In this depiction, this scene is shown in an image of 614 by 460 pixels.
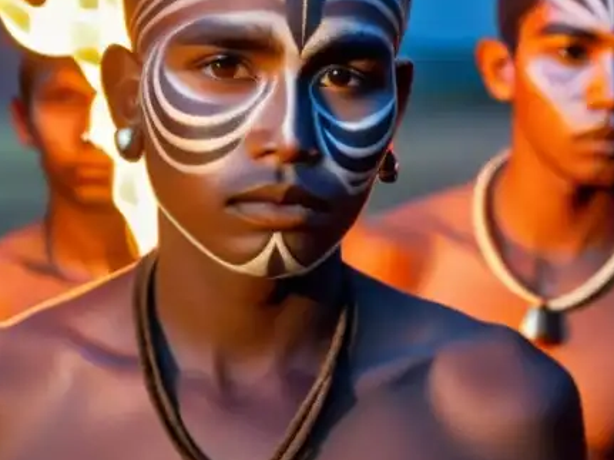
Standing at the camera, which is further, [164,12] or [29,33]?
[29,33]

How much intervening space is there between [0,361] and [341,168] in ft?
1.94

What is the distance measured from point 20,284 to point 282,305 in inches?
89.2

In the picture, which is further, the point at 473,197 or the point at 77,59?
the point at 473,197

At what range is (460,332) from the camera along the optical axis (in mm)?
2051

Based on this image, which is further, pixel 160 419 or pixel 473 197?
pixel 473 197

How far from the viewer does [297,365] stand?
1999mm

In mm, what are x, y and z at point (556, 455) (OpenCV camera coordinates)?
(366, 330, 1963)

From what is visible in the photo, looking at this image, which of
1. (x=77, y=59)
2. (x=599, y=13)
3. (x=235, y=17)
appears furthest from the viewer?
(x=599, y=13)

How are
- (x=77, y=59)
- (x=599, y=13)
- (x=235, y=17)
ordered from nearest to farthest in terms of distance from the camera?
(x=235, y=17) < (x=77, y=59) < (x=599, y=13)

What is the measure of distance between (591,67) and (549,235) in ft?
1.48

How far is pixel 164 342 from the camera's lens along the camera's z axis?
203 cm

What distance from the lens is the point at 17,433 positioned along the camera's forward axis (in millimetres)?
1943

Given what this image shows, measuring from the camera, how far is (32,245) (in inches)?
167

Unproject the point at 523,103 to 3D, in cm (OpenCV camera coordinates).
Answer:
(57, -34, 353)

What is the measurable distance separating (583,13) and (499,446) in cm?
178

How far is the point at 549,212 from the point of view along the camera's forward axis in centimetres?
352

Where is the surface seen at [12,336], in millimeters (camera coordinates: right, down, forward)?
(-446, 162, 2034)

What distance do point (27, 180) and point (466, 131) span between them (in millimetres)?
21517

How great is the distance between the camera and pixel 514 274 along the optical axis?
11.4 feet

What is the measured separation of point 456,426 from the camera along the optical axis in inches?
76.7

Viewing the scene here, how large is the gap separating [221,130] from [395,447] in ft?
1.71

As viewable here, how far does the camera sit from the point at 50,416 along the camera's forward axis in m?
1.96
